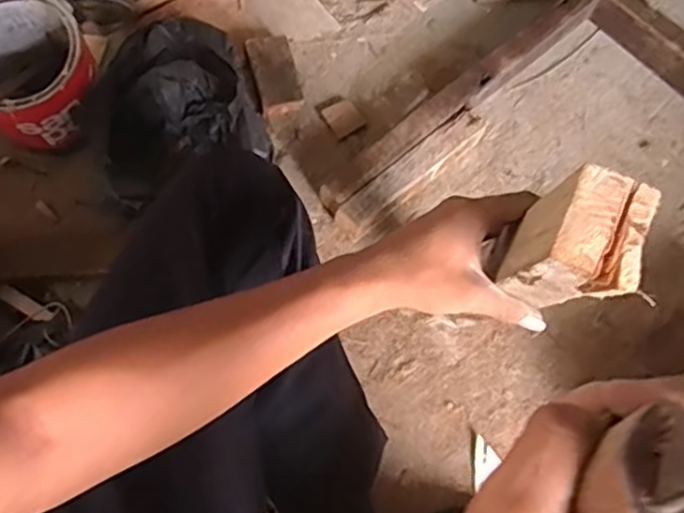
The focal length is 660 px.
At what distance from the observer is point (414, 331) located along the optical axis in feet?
2.708

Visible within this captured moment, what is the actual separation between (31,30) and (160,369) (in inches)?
23.83

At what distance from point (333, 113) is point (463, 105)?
0.577 feet

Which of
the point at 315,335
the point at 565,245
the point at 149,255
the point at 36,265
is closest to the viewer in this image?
the point at 565,245

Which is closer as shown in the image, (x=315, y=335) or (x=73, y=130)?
(x=315, y=335)

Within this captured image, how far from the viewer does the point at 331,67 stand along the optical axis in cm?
92.8

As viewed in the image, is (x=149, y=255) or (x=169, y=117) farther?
(x=169, y=117)

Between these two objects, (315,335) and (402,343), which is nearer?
(315,335)

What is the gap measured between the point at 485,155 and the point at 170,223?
0.526 m

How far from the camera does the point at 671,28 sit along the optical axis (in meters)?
0.943

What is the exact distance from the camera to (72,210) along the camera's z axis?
2.649 ft

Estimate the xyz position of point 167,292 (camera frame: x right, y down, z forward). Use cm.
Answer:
(-13.7, 2.7, 51.3)

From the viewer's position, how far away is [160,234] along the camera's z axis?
51.3 cm

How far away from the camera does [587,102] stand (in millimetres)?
959

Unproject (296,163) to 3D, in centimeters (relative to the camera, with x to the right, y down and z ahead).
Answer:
(-6.3, -12.8, 88.1)

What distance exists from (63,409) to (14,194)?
1.828 ft

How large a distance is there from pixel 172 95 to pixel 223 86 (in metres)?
0.080

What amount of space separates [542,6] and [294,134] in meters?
0.438

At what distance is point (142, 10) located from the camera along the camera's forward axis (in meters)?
0.909

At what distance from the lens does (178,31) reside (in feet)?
2.771

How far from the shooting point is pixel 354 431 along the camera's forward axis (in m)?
0.608

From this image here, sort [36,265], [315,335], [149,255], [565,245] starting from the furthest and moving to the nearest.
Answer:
[36,265] → [149,255] → [315,335] → [565,245]

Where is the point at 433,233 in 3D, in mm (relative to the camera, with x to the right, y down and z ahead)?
(62, -18, 466)
